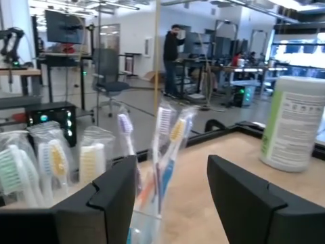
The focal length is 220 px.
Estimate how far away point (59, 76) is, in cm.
318.2
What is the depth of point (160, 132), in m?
0.265
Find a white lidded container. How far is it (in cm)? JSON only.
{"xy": [297, 122], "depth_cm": 47.3}
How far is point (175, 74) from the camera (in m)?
4.835
